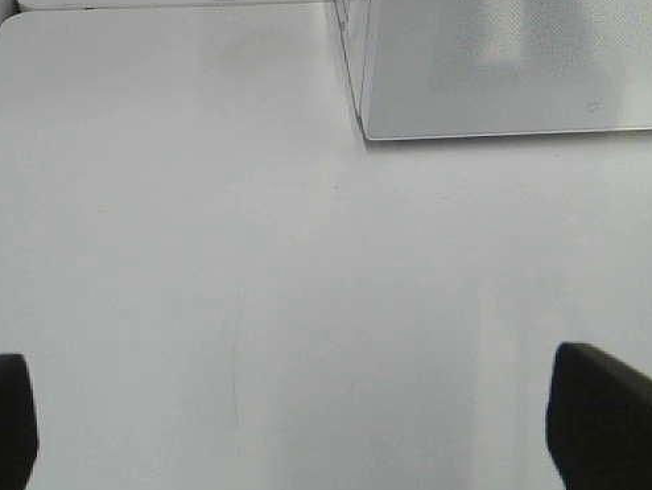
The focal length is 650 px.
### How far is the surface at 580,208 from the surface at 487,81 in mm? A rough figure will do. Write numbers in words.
one hundred seventeen millimetres

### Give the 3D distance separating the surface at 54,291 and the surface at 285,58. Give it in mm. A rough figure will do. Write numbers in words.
three hundred twenty-two millimetres

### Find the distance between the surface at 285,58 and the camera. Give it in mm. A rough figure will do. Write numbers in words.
six hundred thirty millimetres

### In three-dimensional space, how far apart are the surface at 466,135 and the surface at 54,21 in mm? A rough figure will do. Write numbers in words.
four hundred forty-six millimetres

